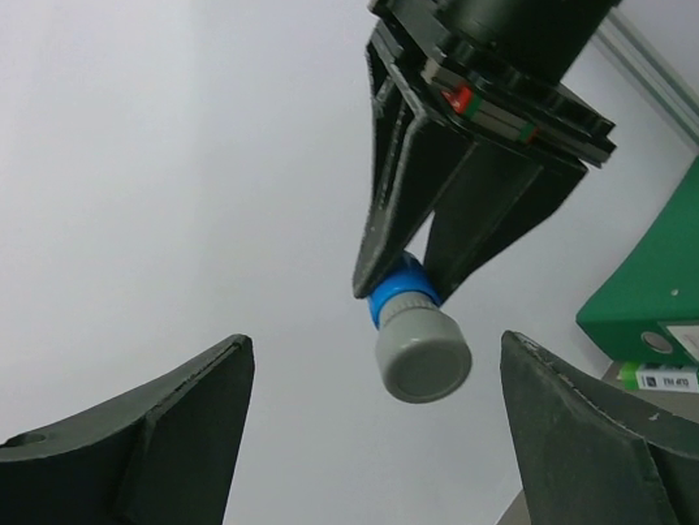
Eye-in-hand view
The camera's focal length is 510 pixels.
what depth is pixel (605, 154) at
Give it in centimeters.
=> 18.5
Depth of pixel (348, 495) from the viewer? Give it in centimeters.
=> 52.5
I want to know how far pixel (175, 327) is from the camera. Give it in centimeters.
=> 50.6
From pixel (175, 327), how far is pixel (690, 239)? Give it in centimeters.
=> 51.9
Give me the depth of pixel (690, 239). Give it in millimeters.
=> 489
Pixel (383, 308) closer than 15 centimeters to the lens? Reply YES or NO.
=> NO
